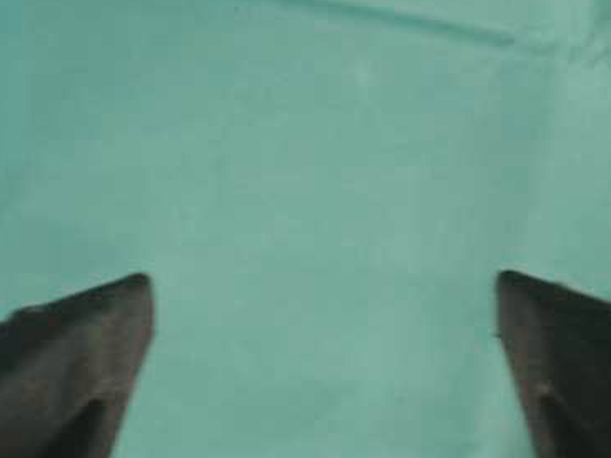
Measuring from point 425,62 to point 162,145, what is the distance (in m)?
0.094

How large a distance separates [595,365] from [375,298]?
0.902ft

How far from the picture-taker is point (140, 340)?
0.502 ft

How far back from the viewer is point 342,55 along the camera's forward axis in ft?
1.193

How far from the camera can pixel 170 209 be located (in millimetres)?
383

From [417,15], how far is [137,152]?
0.106 metres

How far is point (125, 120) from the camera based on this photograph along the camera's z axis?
37.3 centimetres

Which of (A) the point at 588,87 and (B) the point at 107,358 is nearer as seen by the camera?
(B) the point at 107,358

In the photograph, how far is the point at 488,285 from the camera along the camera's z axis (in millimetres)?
387

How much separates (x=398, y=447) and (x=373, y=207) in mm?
96

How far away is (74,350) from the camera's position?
0.122 metres

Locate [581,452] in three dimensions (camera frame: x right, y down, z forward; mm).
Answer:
(33, 27, 128)

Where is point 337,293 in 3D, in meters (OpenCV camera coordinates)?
(0.011, 0.023, 0.391)

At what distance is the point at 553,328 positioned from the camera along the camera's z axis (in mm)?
130

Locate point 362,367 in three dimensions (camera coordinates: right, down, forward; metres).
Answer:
(0.021, 0.051, 0.400)

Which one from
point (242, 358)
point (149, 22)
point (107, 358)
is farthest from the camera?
point (242, 358)

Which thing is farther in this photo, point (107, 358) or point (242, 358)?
point (242, 358)

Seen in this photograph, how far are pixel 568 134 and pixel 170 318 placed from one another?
0.513 ft

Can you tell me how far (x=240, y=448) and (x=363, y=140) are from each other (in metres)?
0.129

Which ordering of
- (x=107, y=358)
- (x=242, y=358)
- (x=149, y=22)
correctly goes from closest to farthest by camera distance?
(x=107, y=358)
(x=149, y=22)
(x=242, y=358)

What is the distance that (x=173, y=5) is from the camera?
361mm

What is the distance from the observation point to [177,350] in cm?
40.0
